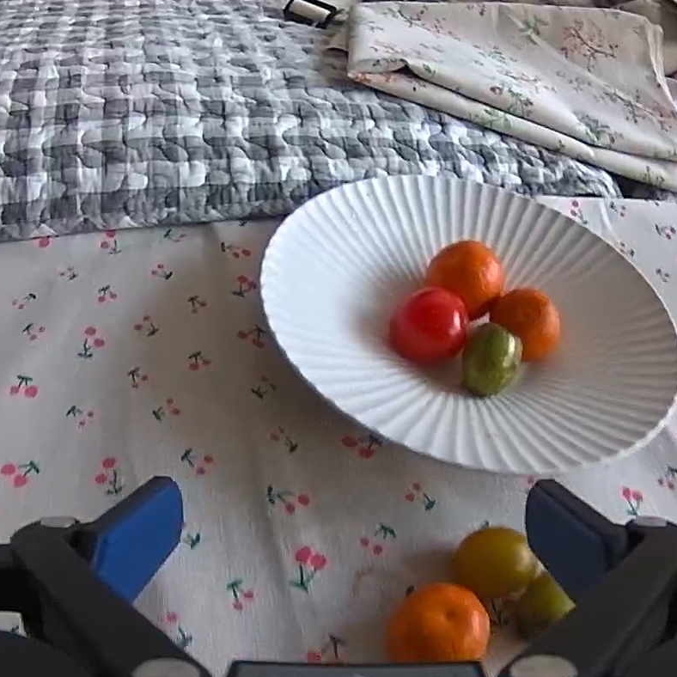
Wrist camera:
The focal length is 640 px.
**Question:** The small green fruit @ (542,603) is where the red tomato @ (430,321) has to end up. Which way does it move, left or right?
(A) right (B) left
**Answer:** A

**Question:** In the robot's view, is the red tomato @ (430,321) wider than 6.3 cm?
(A) Yes (B) No
**Answer:** B

**Question:** For the yellow-green tomato @ (495,558) to reach the small green tomato @ (491,359), which vertical direction in the image does it need to move?
(A) down (B) up
**Answer:** B

**Question:** Work out the camera-relative left/right, up/down and forward/back move that takes the small green tomato @ (491,359) to the spot where the red tomato @ (430,321) is.
(A) right 2.8 cm, then up 1.8 cm, then forward 0.8 cm (B) left 2.8 cm, then up 1.8 cm, then forward 0.8 cm
**Answer:** B

**Question:** Which way does the small green fruit @ (542,603) have to go in the picture to reach the white ribbed plate @ (586,420)? Up or down?
(A) down (B) up
**Answer:** B

**Question:** State which way the yellow-green tomato @ (495,558) must move sideways for it to be horizontally centred in the photo.
(A) right (B) left
**Answer:** B

**Question:** Toward which side of the image, left or right, must the white ribbed plate @ (586,420) move to be horizontally centred?
(A) right (B) left
**Answer:** B

